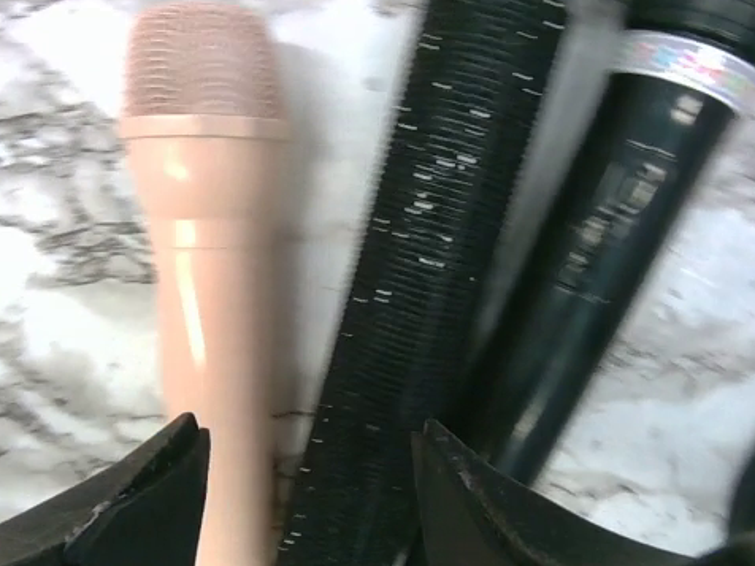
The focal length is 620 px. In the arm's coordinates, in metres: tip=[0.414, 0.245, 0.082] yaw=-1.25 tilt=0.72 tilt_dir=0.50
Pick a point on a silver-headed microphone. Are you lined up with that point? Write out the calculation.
Silver-headed microphone: at (432, 284)
Going straight down, the gripper lands at: (330, 402)
Offset right in the picture ≈ 0.028 m
Offset up in the picture ≈ 0.034 m
Picture right, in the arm's axes = (cos(yaw), sin(yaw)) = (cos(-1.25), sin(-1.25)) = (0.315, -0.949)
Picture up, in the arm's axes = (-sin(yaw), cos(yaw)) = (0.949, 0.315)
Move = offset right × picture right + offset up × picture up = 0.028 × (0.315, -0.949) + 0.034 × (0.949, 0.315) = (0.041, -0.016) m
Goal = tip + move = (0.414, 0.245) + (0.041, -0.016) = (0.455, 0.229) m
Length of the move = √(0.041² + (-0.016)²) = 0.044 m
Lined up (within 0.02 m)? 0.044 ≥ 0.02, so no
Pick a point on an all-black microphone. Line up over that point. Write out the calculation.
All-black microphone: at (614, 205)
Going straight down, the gripper lands at: (330, 402)
Offset right in the picture ≈ 0.075 m
Offset up in the picture ≈ 0.053 m
Picture right, in the arm's axes = (cos(yaw), sin(yaw)) = (cos(-1.25), sin(-1.25)) = (0.315, -0.949)
Picture up, in the arm's axes = (-sin(yaw), cos(yaw)) = (0.949, 0.315)
Move = offset right × picture right + offset up × picture up = 0.075 × (0.315, -0.949) + 0.053 × (0.949, 0.315) = (0.074, -0.054) m
Goal = tip + move = (0.414, 0.245) + (0.074, -0.054) = (0.488, 0.191) m
Length of the move = √(0.074² + (-0.054)²) = 0.092 m
Lined up to begin with (within 0.02 m)? 0.092 ≥ 0.02, so no
